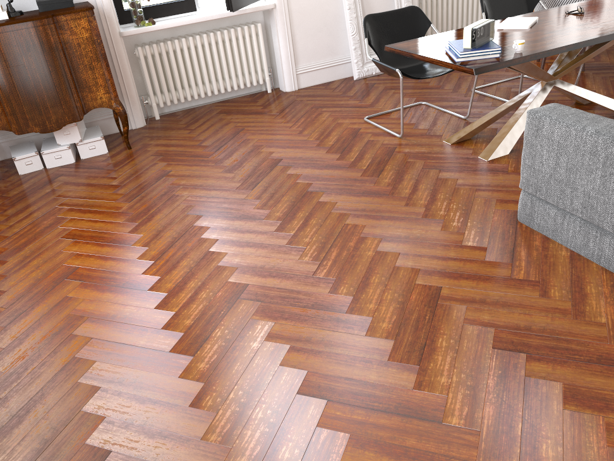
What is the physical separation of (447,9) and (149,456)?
627 centimetres

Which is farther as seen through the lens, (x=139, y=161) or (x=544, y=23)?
(x=139, y=161)

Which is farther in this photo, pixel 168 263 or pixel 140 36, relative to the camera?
pixel 140 36

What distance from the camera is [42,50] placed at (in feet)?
14.5

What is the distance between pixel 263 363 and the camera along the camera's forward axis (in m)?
2.41

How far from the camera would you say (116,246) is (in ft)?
11.5

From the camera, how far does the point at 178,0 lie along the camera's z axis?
18.4 feet

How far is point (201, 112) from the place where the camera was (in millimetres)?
5835

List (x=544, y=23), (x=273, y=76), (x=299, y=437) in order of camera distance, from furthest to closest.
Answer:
(x=273, y=76)
(x=544, y=23)
(x=299, y=437)

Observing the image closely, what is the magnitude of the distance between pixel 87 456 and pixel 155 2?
4.65 metres

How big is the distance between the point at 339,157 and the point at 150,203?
1.46 metres

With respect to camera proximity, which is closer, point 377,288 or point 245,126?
point 377,288

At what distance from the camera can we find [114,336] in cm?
270

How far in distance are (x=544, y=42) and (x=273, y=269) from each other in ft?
7.53

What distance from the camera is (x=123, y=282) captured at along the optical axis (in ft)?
10.2

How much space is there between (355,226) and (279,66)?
326 centimetres

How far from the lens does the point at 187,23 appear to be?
17.8 feet

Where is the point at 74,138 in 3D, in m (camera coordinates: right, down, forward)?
(-2.03, -0.80, 4.90)

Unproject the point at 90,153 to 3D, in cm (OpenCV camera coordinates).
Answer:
(-194, -69, 501)

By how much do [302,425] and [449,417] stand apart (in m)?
0.54

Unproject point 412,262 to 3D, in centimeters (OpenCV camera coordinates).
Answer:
(56, 17, 295)

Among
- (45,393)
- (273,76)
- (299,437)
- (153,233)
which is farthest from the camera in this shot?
(273,76)

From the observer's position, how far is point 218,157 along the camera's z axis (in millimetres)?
4654
